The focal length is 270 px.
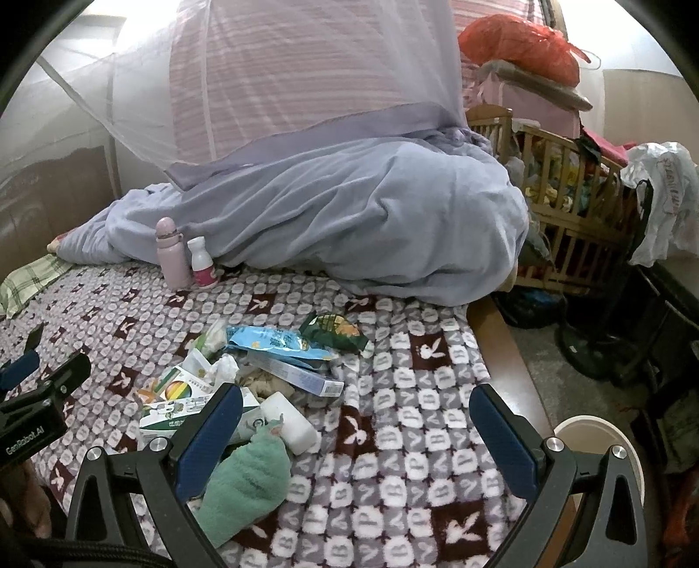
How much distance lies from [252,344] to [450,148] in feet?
1.85

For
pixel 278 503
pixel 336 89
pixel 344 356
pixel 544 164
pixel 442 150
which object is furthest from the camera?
pixel 544 164

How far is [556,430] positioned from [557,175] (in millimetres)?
864

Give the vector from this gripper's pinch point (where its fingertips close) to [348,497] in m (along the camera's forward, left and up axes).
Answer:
(0.059, 0.004, -0.123)

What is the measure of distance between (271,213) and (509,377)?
1.403 feet

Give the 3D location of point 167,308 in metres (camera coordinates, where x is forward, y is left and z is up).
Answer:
(0.454, 0.374, 0.002)

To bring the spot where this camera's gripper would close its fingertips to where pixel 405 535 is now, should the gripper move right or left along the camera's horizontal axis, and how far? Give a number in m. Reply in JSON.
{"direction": "right", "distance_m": 0.042}

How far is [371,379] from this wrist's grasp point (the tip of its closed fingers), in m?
0.19

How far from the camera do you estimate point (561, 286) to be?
2.941ft

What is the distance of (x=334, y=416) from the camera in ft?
0.88

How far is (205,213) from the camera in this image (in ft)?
1.59

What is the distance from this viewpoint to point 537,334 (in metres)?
0.99

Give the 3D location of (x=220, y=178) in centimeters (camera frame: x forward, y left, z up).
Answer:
(50.5, 29.7, 29.5)

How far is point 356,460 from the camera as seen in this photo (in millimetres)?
220

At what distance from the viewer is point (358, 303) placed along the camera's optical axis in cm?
42.5

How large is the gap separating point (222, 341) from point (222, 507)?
0.758ft

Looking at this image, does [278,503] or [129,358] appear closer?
[278,503]

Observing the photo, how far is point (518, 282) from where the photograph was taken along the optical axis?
93.2 cm

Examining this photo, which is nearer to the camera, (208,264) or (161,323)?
(161,323)

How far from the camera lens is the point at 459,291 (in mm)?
359

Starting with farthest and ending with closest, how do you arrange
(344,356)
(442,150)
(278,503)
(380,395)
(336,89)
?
(442,150) > (336,89) > (344,356) > (380,395) > (278,503)

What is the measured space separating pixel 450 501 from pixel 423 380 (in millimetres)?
145

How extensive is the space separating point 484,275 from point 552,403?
2.391ft

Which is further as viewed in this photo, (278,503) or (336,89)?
(336,89)

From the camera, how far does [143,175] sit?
1.34 meters

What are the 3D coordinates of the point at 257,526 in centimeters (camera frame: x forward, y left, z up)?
(16.7, 8.2, -18.8)

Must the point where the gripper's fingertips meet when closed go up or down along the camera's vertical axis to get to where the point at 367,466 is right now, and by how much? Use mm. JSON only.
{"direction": "down", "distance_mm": 104}
